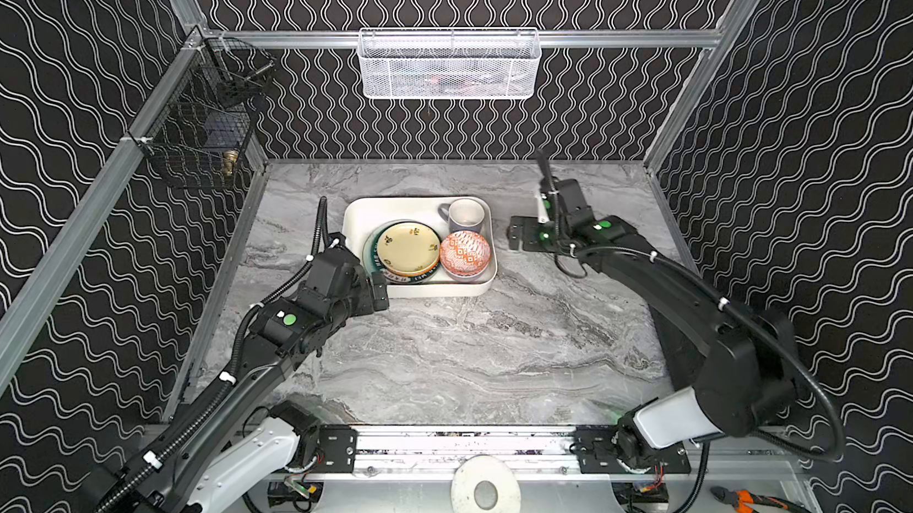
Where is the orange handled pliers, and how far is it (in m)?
(744, 501), 0.701 m
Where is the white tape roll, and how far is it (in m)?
(469, 471), 0.734 m
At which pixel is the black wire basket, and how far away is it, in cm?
(198, 136), 95.6 cm
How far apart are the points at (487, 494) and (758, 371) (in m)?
0.498
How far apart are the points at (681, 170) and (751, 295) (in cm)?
38.6
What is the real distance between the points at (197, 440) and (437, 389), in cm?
49.5
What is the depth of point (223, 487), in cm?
50.6
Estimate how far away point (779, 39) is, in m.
0.808
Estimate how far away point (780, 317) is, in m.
0.447
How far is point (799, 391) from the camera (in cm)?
45.7
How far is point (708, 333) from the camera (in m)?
0.460
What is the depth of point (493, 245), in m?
0.955
